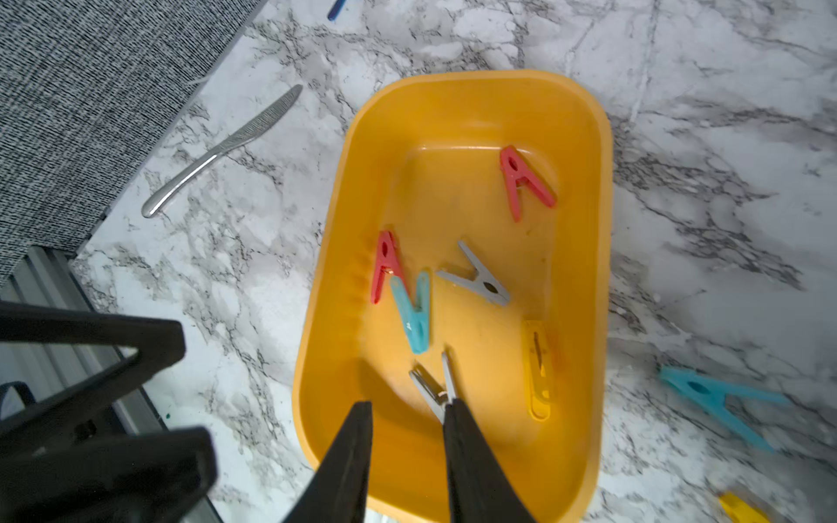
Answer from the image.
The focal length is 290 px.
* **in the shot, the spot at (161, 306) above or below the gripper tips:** above
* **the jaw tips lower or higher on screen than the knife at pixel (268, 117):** lower
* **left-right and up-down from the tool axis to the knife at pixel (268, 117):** 15.5 centimetres left / 7.0 centimetres up
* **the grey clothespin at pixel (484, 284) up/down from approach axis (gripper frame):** 2.8 centimetres down
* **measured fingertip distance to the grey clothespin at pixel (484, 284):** 13.8 centimetres
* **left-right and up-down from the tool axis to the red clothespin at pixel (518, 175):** 8.3 centimetres right / 3.8 centimetres up
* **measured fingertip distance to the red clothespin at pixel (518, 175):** 18.6 centimetres
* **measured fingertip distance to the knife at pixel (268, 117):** 33.2 centimetres
